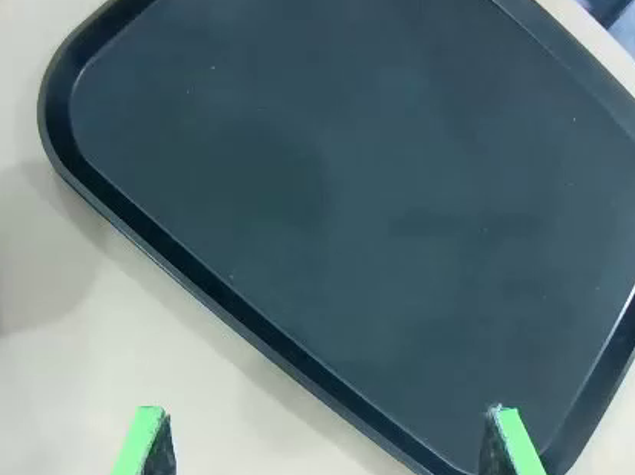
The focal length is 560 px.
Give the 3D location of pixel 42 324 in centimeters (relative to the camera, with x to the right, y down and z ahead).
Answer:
(-13.1, 4.0, 24.0)

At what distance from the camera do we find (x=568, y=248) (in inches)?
11.67

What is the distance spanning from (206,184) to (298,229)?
0.162 feet

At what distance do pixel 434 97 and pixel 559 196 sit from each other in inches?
3.64

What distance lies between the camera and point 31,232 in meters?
0.247

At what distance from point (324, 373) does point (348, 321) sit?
0.028 m

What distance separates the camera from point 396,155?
286 millimetres

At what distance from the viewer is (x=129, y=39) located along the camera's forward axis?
26.9 centimetres

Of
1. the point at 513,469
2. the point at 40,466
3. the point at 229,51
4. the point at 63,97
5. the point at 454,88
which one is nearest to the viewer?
the point at 513,469

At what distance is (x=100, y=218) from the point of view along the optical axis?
255 millimetres

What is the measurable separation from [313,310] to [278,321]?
1.8 centimetres

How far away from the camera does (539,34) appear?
32.0cm

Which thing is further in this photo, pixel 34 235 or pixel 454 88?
pixel 454 88

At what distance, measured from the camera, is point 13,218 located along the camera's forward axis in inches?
9.69

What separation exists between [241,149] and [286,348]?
99 mm

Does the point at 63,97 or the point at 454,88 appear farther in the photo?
the point at 454,88

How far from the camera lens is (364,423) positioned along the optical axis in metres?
0.244

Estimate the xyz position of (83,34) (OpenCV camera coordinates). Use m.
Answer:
(-0.120, -0.104, 0.255)

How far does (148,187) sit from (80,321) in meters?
0.071

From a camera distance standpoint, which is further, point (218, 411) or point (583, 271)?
point (583, 271)

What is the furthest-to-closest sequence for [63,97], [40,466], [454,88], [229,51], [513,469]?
1. [454,88]
2. [229,51]
3. [63,97]
4. [40,466]
5. [513,469]

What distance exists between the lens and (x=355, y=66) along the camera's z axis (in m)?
0.291

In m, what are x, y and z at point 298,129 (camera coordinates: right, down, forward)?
(-0.010, -0.055, 0.278)
